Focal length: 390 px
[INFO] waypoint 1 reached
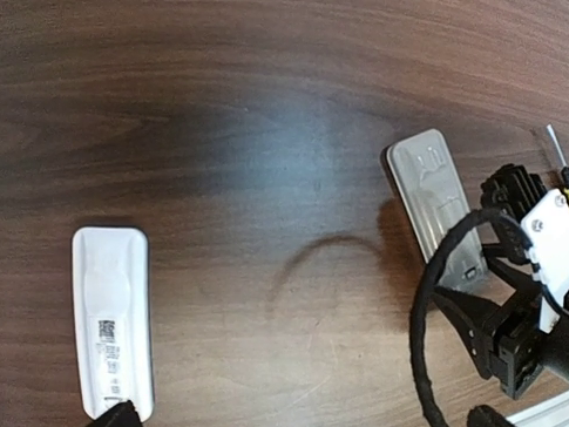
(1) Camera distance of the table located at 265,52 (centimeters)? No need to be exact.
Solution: About 27 cm
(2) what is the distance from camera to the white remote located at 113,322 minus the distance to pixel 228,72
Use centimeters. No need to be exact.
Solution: About -4 cm
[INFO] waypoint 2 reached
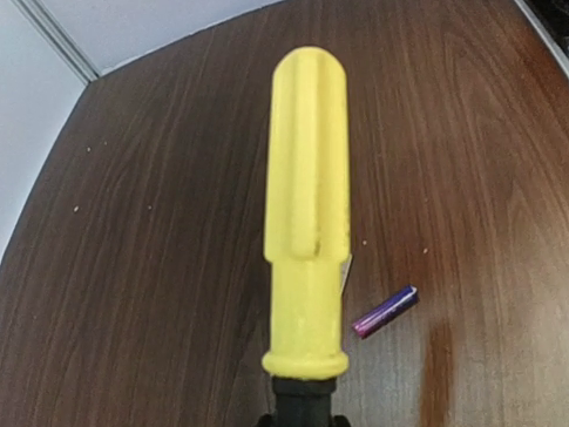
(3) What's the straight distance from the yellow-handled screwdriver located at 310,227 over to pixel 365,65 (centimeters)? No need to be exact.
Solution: About 33 cm
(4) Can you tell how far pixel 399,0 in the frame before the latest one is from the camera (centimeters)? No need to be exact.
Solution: About 30 cm
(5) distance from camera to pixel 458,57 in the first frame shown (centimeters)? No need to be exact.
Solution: About 31 cm
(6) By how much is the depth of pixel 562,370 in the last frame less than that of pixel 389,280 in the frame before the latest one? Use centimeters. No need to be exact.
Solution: 12 cm
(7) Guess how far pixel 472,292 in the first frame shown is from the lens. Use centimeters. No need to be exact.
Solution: About 31 cm
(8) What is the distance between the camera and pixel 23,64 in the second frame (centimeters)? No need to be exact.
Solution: About 57 cm
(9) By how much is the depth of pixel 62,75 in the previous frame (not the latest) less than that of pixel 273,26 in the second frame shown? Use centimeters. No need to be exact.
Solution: 25 cm
